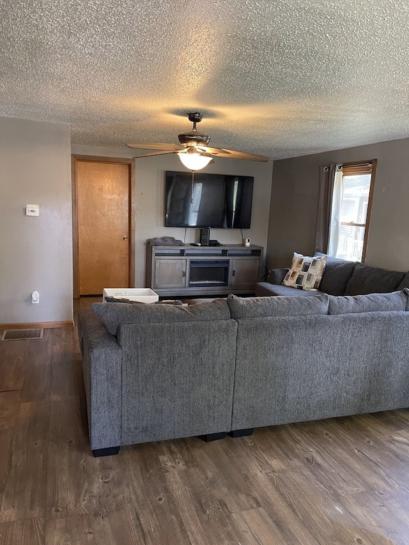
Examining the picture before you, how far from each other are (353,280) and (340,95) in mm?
2215

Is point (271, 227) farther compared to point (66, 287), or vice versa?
point (271, 227)

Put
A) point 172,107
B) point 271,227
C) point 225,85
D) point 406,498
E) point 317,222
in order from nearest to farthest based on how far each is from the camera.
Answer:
point 406,498 → point 225,85 → point 172,107 → point 317,222 → point 271,227

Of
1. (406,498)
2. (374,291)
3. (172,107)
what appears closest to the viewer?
(406,498)

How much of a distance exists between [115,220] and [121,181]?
24.1 inches

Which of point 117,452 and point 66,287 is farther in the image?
point 66,287

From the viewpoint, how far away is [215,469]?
7.21ft

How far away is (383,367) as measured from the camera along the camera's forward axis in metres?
2.71

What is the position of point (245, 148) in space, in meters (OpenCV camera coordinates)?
(0.56, -1.72, 5.36)

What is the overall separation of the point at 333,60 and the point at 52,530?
2.69 m

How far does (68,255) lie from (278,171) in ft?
12.5

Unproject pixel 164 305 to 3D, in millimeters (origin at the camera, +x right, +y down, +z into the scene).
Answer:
(-245, 204, 2373)

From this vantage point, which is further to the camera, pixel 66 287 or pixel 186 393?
pixel 66 287

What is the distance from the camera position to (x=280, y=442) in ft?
8.21

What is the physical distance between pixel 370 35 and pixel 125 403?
7.36 feet

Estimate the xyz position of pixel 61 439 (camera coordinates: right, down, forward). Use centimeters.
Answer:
(-88, 103, 239)

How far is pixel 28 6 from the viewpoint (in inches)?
63.1

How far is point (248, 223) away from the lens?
660 centimetres

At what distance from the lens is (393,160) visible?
13.7 ft

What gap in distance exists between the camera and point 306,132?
4047 mm

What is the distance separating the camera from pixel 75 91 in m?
2.80

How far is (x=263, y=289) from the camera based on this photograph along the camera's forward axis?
4914mm

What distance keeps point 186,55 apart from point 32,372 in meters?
2.70
